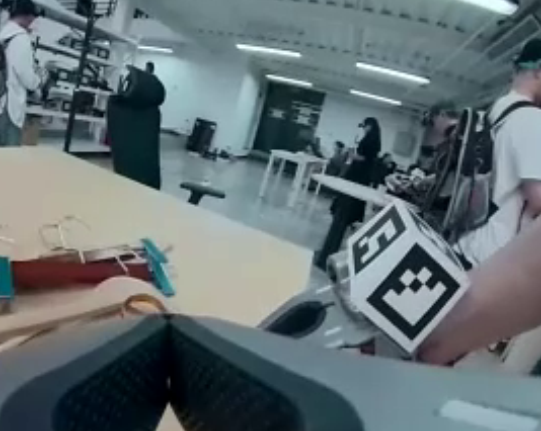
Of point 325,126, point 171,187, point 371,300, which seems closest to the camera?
point 371,300

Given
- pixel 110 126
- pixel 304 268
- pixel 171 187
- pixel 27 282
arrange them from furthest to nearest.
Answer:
1. pixel 171 187
2. pixel 110 126
3. pixel 304 268
4. pixel 27 282

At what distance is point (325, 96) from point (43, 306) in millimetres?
5523

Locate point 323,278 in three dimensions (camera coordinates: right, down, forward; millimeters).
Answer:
(443, 520, 2680)

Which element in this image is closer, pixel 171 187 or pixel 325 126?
pixel 171 187

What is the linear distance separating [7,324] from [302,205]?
15.861 ft

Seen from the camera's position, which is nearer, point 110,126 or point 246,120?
point 110,126

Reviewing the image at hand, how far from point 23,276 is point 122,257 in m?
0.16

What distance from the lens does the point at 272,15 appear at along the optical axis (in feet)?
13.80

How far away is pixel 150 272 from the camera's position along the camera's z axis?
43.4cm

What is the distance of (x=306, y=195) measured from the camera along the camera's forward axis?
5.48 metres

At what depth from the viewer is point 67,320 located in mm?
274

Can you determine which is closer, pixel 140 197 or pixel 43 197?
pixel 43 197

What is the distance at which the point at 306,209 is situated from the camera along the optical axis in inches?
191.53

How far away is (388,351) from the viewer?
0.24m

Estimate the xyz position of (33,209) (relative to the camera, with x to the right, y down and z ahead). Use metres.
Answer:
(-0.449, 0.003, 0.474)

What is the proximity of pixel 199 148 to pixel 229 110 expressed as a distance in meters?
0.84

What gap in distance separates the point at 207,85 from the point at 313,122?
191.4 cm

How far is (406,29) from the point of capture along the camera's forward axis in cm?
363.5

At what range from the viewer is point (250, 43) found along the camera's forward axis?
183.78 inches

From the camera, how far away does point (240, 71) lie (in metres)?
4.66

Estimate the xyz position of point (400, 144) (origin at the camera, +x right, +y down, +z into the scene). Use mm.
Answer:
(2270, -1146, 5366)

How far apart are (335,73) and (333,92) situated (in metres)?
0.31
